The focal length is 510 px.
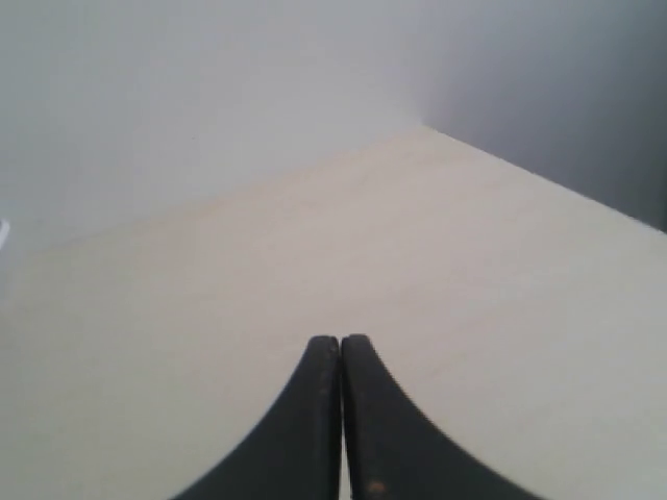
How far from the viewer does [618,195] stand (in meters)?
1.012

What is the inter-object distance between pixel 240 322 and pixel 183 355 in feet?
0.177

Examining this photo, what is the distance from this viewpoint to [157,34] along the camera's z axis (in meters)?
0.600

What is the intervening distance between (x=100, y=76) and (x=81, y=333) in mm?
301

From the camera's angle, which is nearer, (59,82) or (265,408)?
(265,408)

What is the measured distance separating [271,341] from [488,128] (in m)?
0.564

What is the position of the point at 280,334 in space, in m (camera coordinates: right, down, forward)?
(-0.042, 0.088, 0.426)

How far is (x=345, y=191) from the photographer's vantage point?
0.650 meters

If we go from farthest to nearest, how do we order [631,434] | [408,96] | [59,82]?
[408,96], [59,82], [631,434]

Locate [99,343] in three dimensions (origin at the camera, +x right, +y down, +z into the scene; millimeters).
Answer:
(-209, 102, 466)

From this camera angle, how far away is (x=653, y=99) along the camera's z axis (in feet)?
3.033

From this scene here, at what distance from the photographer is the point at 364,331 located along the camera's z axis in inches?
16.18

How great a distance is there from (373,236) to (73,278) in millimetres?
343

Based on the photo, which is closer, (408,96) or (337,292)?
(337,292)

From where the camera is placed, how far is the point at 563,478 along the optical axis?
0.281m

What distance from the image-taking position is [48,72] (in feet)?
1.907

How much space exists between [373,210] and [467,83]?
1.024 feet

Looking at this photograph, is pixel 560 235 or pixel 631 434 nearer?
pixel 631 434

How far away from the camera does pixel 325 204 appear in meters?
0.625

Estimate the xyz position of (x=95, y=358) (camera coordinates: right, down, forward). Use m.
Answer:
(-0.204, 0.112, 0.447)

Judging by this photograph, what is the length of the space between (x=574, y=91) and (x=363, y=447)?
0.909m

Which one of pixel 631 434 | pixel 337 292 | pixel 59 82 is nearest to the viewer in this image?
pixel 631 434

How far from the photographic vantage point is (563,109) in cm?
86.1
